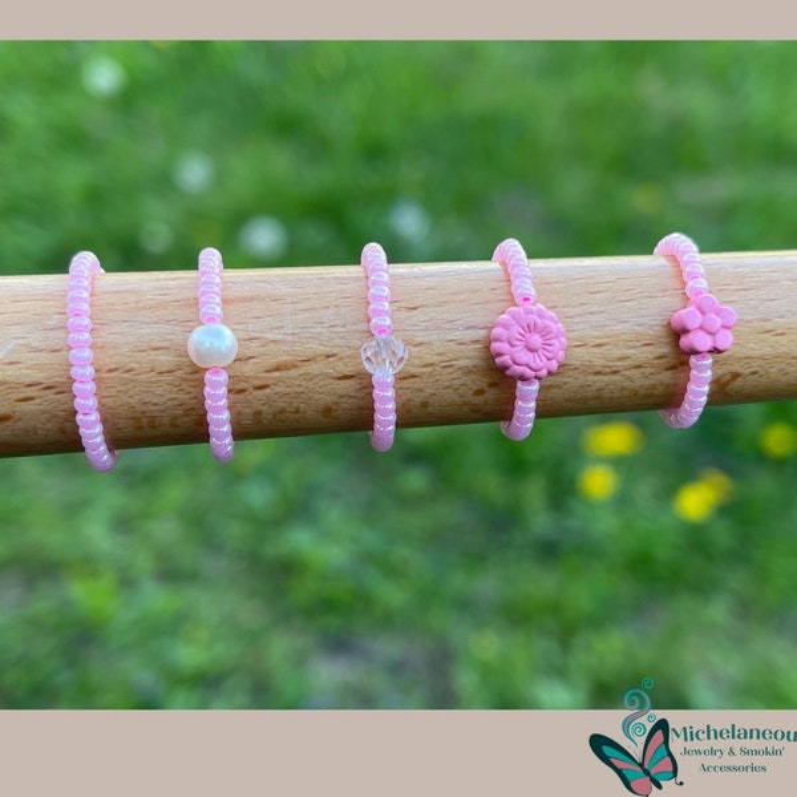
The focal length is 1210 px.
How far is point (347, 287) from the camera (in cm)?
13.0
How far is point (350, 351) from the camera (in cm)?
12.8
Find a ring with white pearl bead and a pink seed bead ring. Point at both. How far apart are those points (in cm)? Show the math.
Ring with white pearl bead: at (214, 354), depth ≈ 12.5 cm
Pink seed bead ring: at (85, 359), depth ≈ 12.4 cm
Gap in the image plane ≈ 1.3 cm
Depth gap = 12.5 − 12.4 = 0.1 cm
Distance = √(gap in the image plane² + depth gap²) = √(1.3² + 0.1²) = 1.3 cm
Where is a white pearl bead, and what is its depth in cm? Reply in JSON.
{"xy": [213, 346], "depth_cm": 12.5}
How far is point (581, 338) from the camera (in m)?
0.131
